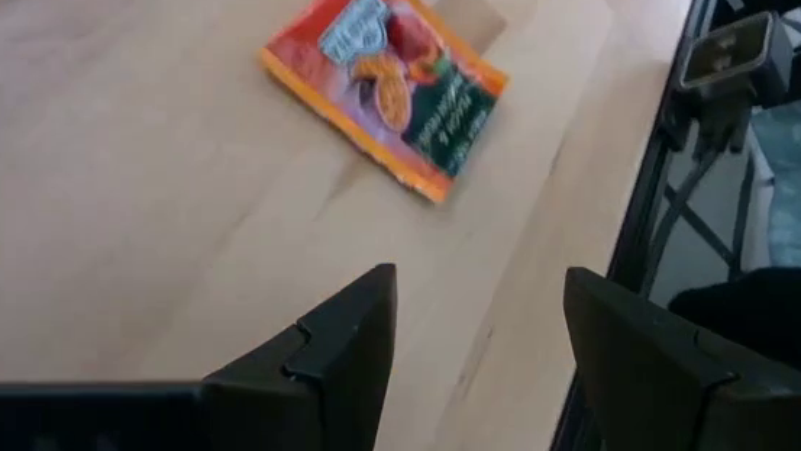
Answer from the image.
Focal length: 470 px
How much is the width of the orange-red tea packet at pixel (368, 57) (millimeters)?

Approx. 73 millimetres

